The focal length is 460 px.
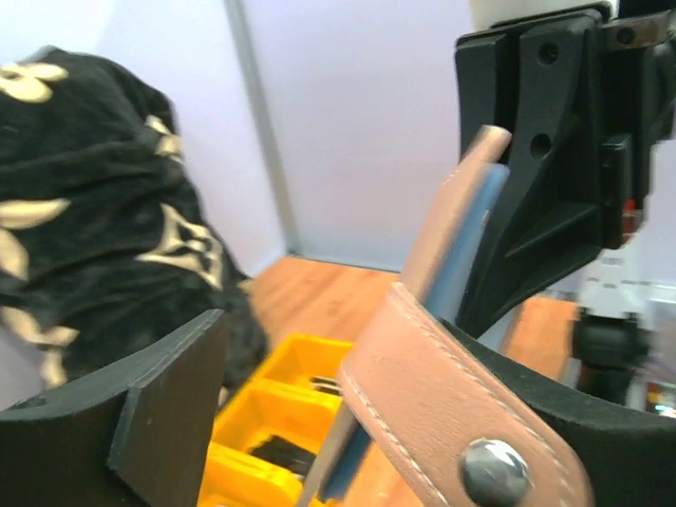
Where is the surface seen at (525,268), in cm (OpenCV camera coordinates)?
(8.0, 0.7, 19.7)

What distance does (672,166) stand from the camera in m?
0.73

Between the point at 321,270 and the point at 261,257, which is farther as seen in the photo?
the point at 261,257

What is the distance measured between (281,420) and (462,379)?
0.61 m

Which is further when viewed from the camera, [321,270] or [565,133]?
[321,270]

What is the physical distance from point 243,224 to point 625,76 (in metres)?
1.00

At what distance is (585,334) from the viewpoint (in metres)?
0.56

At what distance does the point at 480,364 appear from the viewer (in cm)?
9.4

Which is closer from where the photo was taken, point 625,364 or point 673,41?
point 673,41

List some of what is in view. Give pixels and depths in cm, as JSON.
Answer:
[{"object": "blue-grey plastic credit card", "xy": [468, 243], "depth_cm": 18.2}]

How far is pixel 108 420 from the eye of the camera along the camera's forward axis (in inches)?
2.59

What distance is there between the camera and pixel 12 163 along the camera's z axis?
542mm

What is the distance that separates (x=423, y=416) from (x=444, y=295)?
0.276ft

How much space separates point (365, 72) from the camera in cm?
92.2

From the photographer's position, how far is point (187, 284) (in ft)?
2.14

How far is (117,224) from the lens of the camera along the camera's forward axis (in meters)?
0.60

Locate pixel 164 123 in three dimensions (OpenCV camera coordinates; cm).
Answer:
(-29.4, -22.0, 75.7)

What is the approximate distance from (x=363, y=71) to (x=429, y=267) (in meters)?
0.84
